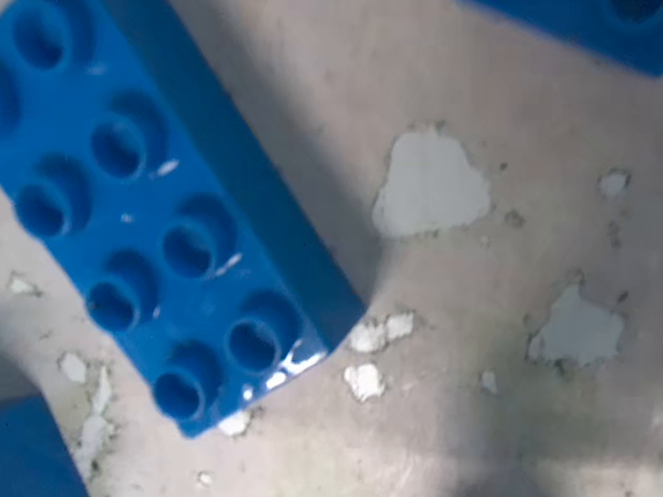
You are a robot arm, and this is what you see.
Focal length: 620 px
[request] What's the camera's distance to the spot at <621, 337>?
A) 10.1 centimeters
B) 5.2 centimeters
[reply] A
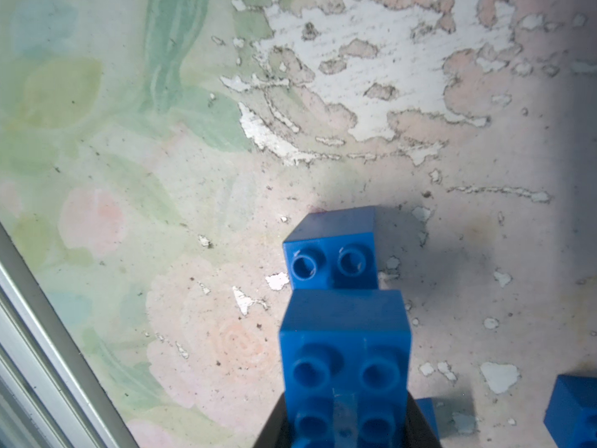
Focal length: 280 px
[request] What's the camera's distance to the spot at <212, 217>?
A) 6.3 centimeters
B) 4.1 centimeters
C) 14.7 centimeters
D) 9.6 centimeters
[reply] C
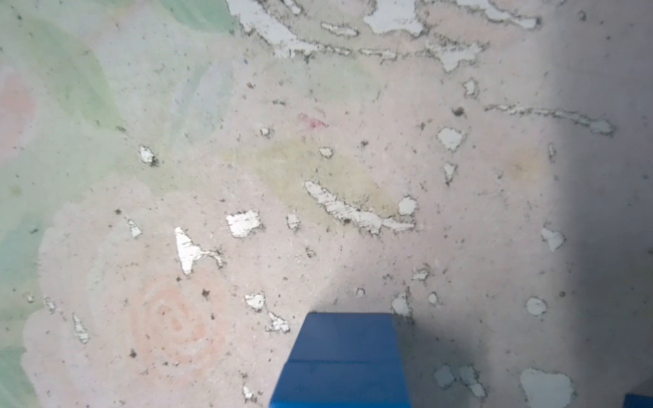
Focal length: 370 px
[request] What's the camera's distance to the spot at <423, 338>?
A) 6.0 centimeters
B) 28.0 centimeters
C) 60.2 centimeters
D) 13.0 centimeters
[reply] D
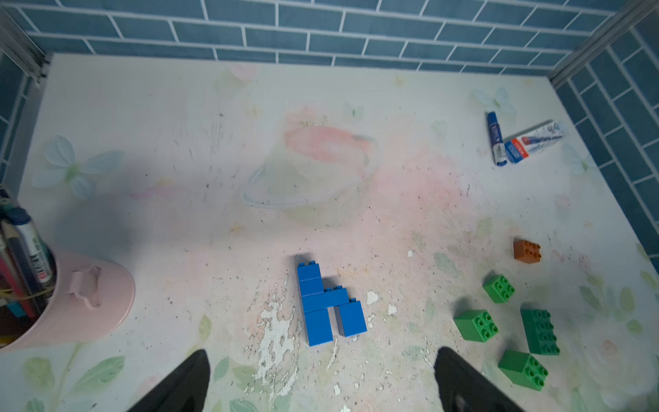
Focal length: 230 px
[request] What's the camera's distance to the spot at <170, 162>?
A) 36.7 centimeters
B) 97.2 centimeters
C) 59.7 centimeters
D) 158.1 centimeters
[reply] A
